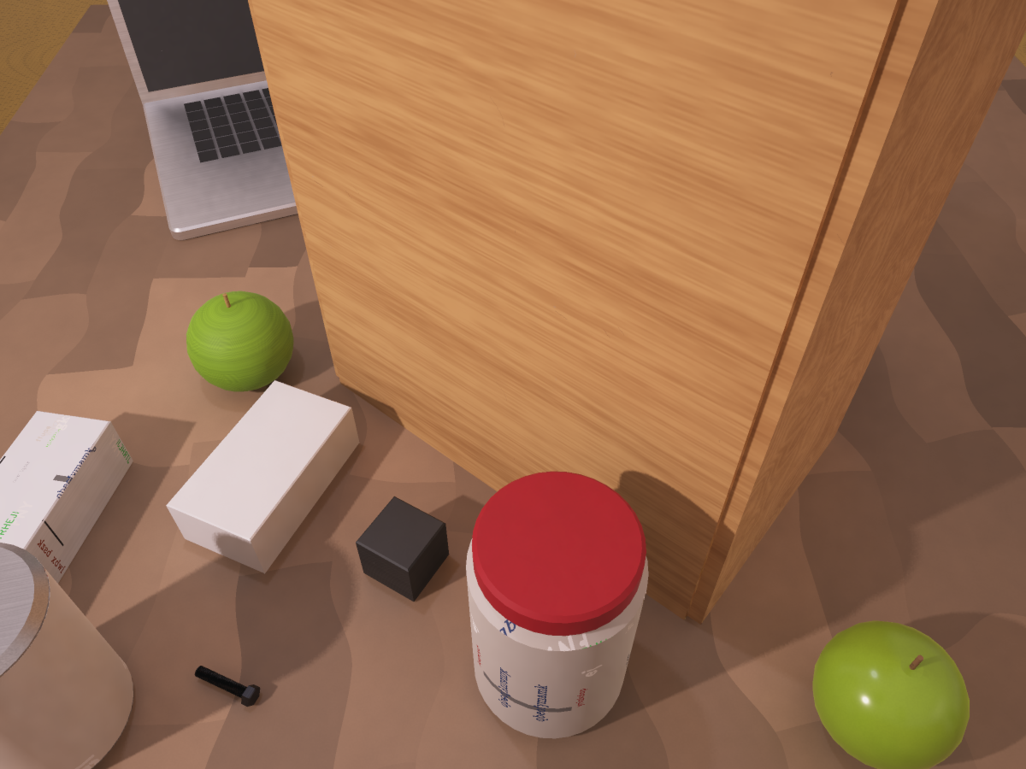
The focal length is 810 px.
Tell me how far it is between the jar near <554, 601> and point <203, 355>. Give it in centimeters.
31.0 centimetres.
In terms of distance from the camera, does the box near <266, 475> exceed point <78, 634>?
Yep.
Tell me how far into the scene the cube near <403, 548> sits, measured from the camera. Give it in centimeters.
43.1 centimetres.
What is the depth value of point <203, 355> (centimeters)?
51.3 centimetres.
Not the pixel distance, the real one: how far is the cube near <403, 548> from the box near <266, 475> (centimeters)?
9.4 centimetres.
